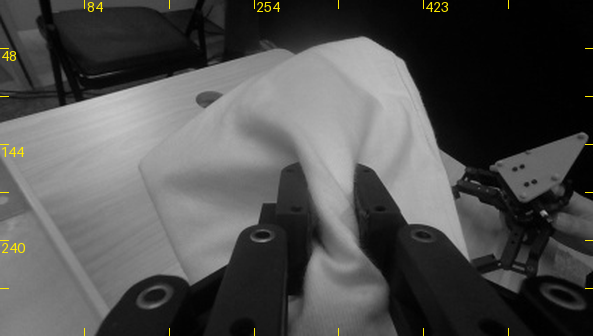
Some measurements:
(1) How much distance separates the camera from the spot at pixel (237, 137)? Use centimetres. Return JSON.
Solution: {"value_cm": 15.5}
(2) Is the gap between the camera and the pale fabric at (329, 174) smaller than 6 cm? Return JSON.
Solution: {"value": false}
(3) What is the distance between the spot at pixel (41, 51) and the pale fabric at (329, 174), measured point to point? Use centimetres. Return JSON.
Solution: {"value_cm": 173.7}
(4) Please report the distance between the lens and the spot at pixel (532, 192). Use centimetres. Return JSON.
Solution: {"value_cm": 31.3}
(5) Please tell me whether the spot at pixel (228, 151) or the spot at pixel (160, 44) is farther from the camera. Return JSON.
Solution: {"value": "spot at pixel (160, 44)"}
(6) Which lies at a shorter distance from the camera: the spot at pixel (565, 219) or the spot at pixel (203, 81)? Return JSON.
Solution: {"value": "spot at pixel (565, 219)"}
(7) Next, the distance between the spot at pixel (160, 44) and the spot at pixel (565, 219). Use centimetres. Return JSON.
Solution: {"value_cm": 111.1}
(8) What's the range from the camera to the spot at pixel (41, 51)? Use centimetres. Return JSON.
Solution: {"value_cm": 131.6}
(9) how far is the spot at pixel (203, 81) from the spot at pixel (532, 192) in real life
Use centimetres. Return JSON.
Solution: {"value_cm": 48.1}
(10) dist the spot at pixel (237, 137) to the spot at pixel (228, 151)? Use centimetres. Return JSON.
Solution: {"value_cm": 0.8}
